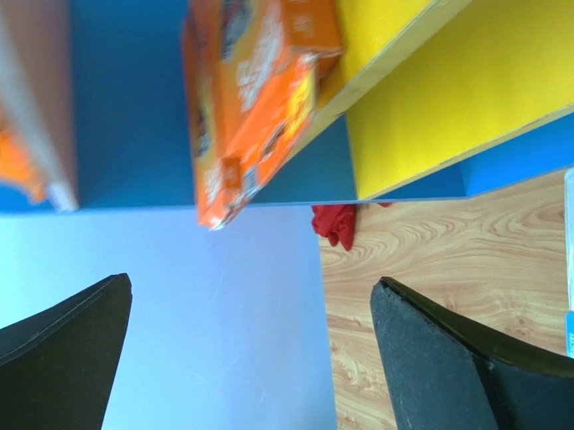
If this photo were flipped left-to-right, on which side would the yellow board at (524,60) appear, right or left?
Options: left | right
left

Which way should the camera turn, left or right, for the yellow board at (524,60) to leave the frame before whatever is at the centre of the current view does?
Options: left | right
left

